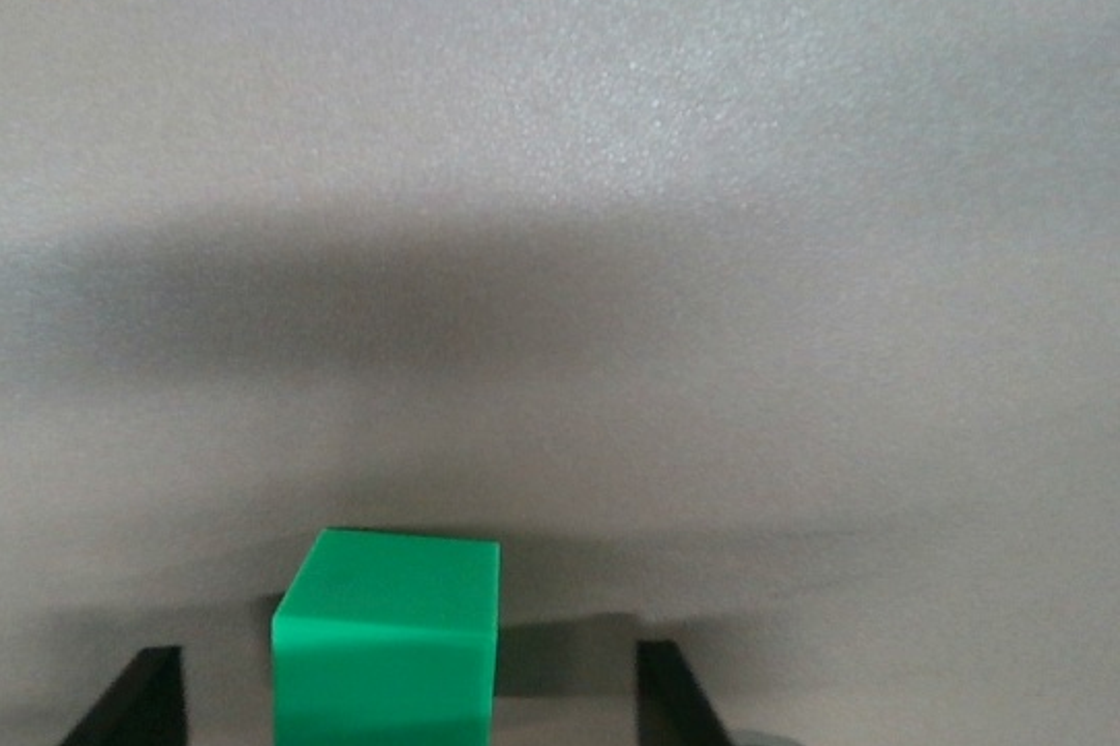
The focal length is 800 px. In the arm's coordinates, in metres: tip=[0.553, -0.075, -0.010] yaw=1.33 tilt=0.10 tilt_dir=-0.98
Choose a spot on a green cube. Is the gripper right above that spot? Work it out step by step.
Green cube: pixel (383, 633)
Where the gripper would land: (411, 660)
Error right in the image ≈ 0.000 m
Error up in the image ≈ 0.025 m
Image right, in the arm's axes = (cos(yaw), sin(yaw)) = (cos(1.33), sin(1.33)) = (0.238, 0.971)
Image up, in the arm's axes = (-sin(yaw), cos(yaw)) = (-0.971, 0.238)
Move = error right × image right + error up × image up = 0.000 × (0.238, 0.971) + 0.025 × (-0.971, 0.238) = (-0.024, 0.006) m
Target = tip + move = (0.553, -0.075) + (-0.024, 0.006) = (0.529, -0.069) m
Distance to move = √((-0.024)² + 0.006²) = 0.025 m
Lined up (within 0.02 m)? 0.025 ≥ 0.02, so no
